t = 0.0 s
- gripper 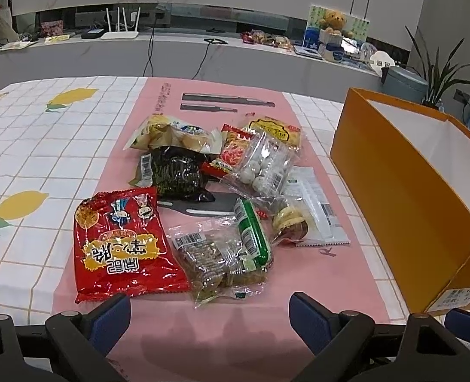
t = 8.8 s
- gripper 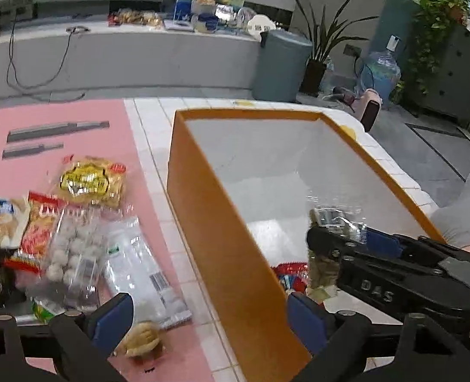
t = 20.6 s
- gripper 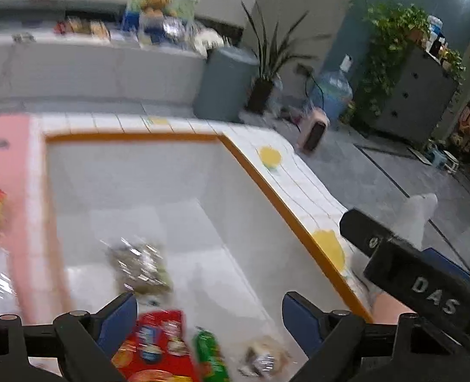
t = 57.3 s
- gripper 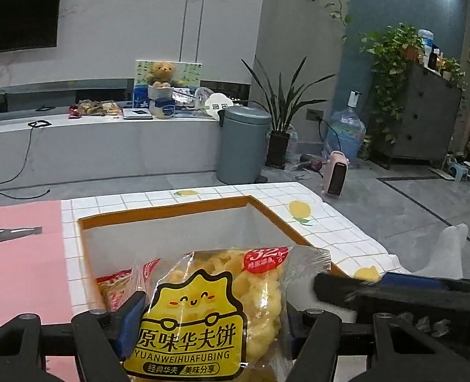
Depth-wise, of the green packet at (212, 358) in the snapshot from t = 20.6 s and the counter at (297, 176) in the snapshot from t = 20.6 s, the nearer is the green packet.
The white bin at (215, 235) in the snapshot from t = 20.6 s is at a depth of 40.7 cm.
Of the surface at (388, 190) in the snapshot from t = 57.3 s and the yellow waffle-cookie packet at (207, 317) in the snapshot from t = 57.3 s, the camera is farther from the surface at (388, 190) in the snapshot from t = 57.3 s.
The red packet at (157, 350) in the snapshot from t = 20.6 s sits 23.5 cm from the camera.
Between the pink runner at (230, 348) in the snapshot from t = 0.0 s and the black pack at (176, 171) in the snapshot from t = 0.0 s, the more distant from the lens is the black pack.
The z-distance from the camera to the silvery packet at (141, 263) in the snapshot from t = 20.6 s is 30.1 cm.
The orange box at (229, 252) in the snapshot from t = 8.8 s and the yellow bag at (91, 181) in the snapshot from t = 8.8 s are 19.6 cm apart.
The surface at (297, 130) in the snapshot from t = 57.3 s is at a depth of 228.5 cm.
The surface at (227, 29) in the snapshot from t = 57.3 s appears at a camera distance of 173.3 cm.
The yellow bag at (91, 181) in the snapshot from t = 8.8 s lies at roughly 34.4 cm from the camera.
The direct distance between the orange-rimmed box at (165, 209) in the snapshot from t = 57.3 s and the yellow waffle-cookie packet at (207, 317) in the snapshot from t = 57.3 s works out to 24.0 cm.
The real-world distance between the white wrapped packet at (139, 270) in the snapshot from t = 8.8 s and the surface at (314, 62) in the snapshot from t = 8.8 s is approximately 184.3 cm.
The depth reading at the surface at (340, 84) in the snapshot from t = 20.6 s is 213.9 cm.
